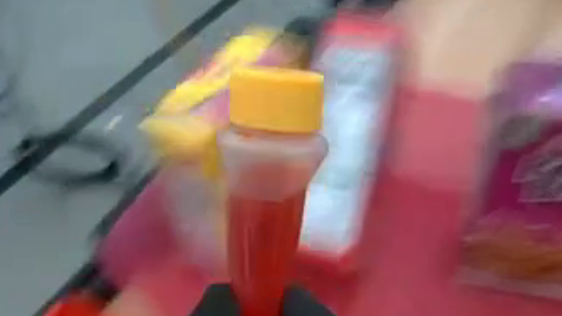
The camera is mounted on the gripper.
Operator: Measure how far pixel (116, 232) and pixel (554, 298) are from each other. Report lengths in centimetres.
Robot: Pixel (116, 232) and pixel (554, 298) are 23.2cm apart.
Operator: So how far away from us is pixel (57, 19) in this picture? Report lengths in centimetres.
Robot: The distance from the camera to pixel (57, 19) is 224.2cm.
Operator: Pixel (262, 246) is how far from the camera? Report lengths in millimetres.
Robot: Pixel (262, 246) is at a depth of 100mm.
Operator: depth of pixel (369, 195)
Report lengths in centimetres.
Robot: Looking through the camera, pixel (369, 195) is about 27.3cm away.
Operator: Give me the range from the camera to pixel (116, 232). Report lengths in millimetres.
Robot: In camera coordinates, pixel (116, 232) has a depth of 267mm.
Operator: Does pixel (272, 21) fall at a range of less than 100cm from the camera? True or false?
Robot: false
